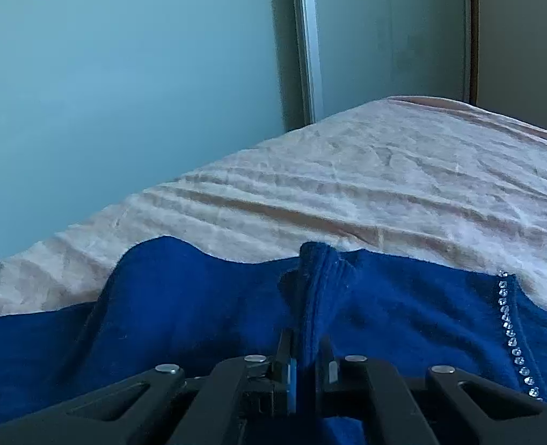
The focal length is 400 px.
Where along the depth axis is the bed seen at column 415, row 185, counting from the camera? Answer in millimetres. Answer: Around 331mm.
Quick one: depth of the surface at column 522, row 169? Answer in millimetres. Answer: Around 343mm.
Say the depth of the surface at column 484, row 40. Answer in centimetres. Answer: Around 116.1cm.
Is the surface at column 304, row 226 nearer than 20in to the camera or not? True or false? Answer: True.
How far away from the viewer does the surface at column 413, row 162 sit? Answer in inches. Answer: Around 14.7in.
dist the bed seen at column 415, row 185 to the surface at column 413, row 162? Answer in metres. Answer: Around 0.053m.
